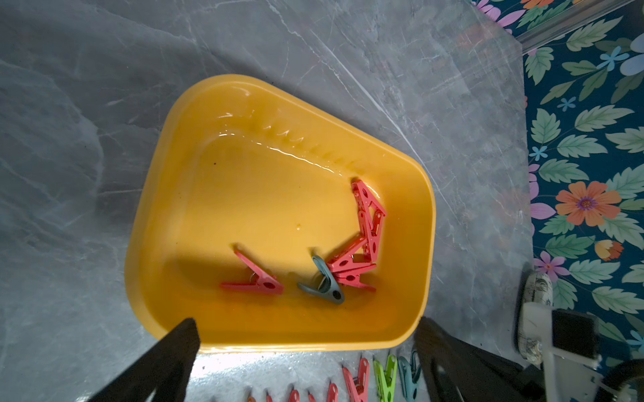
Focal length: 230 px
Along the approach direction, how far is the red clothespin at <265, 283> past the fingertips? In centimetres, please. 9
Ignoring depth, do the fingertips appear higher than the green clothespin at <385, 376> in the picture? yes
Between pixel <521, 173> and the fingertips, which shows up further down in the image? the fingertips
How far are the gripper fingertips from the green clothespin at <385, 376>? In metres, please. 0.25
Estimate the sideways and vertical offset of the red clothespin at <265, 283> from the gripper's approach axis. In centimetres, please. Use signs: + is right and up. (-4, -7)
